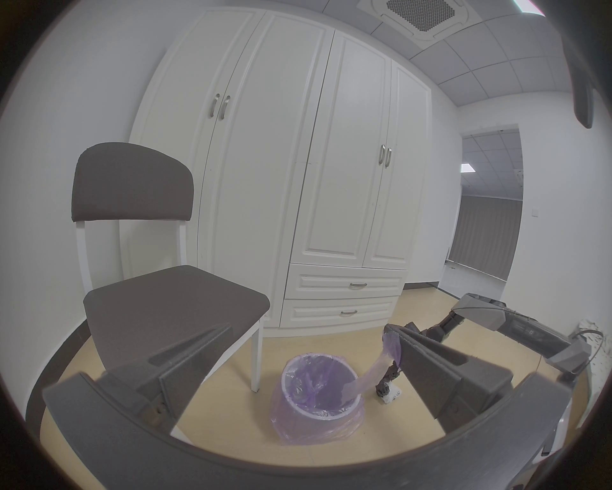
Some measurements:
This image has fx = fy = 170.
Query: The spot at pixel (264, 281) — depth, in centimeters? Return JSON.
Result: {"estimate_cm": 72.8}
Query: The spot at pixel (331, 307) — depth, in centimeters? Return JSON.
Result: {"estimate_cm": 87.3}
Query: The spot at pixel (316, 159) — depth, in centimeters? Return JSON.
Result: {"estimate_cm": 66.0}
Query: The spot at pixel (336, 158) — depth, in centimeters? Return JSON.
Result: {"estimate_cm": 68.2}
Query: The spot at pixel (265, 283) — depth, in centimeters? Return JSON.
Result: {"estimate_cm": 73.2}
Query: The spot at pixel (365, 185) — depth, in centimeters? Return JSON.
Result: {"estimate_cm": 75.6}
